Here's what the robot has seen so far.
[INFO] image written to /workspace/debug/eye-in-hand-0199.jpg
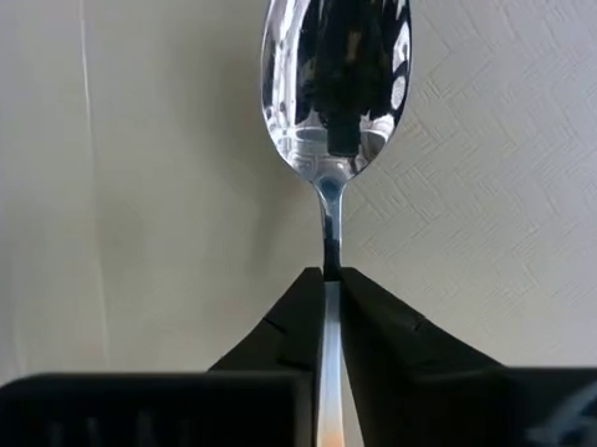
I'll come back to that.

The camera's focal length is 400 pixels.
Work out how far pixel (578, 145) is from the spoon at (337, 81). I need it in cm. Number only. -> 8.0
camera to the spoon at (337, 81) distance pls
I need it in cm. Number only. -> 9.1
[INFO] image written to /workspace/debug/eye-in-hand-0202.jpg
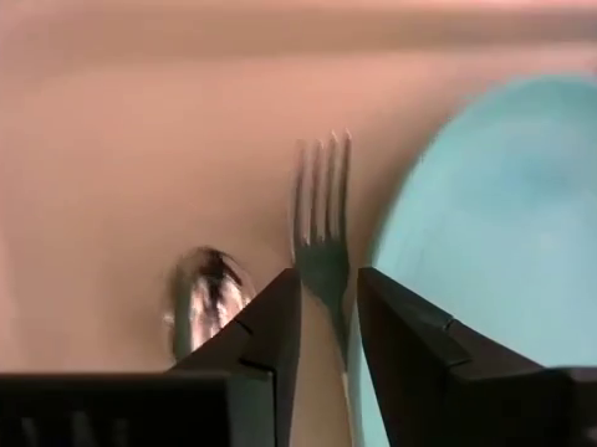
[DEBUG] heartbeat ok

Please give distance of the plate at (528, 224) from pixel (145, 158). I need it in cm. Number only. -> 18.4
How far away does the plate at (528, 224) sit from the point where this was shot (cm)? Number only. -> 20.6
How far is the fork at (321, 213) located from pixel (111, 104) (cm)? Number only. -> 8.5
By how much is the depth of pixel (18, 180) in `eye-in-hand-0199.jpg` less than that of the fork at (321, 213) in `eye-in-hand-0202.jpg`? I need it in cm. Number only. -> 6.2
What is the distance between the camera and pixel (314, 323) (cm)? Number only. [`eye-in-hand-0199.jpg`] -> 7.5
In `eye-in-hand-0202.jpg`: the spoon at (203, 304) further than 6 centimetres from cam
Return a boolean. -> true
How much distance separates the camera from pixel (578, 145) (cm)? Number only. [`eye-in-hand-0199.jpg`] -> 12.0
